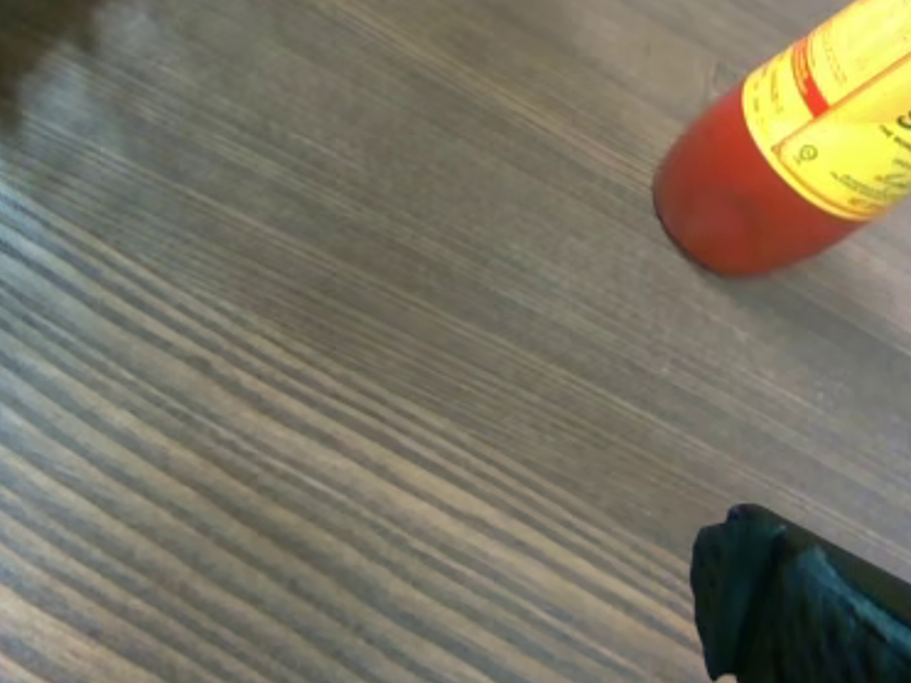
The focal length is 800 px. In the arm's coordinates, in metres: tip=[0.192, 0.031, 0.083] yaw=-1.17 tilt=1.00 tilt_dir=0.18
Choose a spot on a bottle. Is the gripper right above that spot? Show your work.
Bottle: at (890, 55)
Where the gripper would land: (192, 618)
Offset right in the image ≈ 0.156 m
Offset up in the image ≈ 0.135 m
Image right, in the arm's axes = (cos(yaw), sin(yaw)) = (cos(-1.17), sin(-1.17)) = (0.390, -0.921)
Image up, in the arm's axes = (-sin(yaw), cos(yaw)) = (0.921, 0.390)
Move = offset right × image right + offset up × image up = 0.156 × (0.390, -0.921) + 0.135 × (0.921, 0.390) = (0.185, -0.091) m
Target = tip + move = (0.192, 0.031) + (0.185, -0.091) = (0.377, -0.060) m
Length of the move = √(0.185² + (-0.091)²) = 0.206 m
Lined up (within 0.02 m)? 0.206 ≥ 0.02, so no
